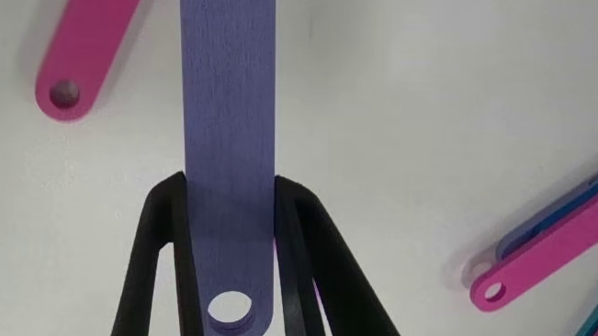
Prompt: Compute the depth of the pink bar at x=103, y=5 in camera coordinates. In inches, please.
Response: 6.5

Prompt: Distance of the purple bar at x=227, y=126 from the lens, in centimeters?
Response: 12.0

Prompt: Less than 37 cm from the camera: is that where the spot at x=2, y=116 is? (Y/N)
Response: Y

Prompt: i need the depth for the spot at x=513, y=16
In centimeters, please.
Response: 22.4

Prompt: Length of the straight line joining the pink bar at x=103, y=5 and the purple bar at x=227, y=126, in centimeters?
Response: 7.2

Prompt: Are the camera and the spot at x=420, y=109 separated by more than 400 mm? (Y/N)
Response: N

